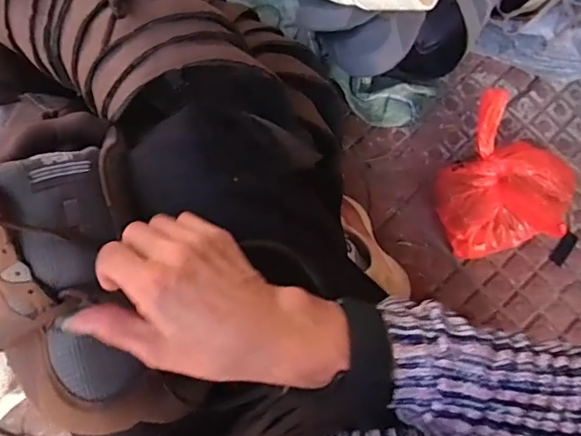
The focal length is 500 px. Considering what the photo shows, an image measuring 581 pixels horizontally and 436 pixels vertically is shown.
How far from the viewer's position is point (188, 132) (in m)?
0.369

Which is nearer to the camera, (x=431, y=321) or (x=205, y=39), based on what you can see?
(x=431, y=321)

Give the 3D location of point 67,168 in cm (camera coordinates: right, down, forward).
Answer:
(-15.8, -3.5, 33.1)

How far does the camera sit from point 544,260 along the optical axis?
0.893 m

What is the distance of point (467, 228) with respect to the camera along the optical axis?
812 mm

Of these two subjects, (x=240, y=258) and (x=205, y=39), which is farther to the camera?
(x=205, y=39)

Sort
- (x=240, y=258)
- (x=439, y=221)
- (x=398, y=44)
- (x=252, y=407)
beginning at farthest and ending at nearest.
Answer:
(x=439, y=221)
(x=398, y=44)
(x=252, y=407)
(x=240, y=258)

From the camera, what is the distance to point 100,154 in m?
0.347

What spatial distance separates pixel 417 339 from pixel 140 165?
0.215 meters

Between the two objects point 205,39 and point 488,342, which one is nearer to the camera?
point 488,342

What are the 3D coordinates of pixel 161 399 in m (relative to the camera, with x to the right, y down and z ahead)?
(-0.091, 0.120, 0.359)

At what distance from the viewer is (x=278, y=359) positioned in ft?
0.951

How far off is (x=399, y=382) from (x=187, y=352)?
0.377ft

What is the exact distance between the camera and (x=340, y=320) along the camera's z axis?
305 millimetres

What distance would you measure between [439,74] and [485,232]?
26.7 cm

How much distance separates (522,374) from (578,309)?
68.4 cm

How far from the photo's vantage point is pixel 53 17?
41.2 cm

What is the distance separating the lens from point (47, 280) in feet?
1.064

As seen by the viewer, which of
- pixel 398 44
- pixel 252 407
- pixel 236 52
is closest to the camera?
pixel 252 407

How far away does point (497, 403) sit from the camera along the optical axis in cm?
30.9

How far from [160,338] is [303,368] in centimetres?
8.0

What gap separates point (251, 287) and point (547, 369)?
16.4 cm

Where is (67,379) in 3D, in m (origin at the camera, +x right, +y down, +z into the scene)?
(-0.147, 0.102, 0.331)
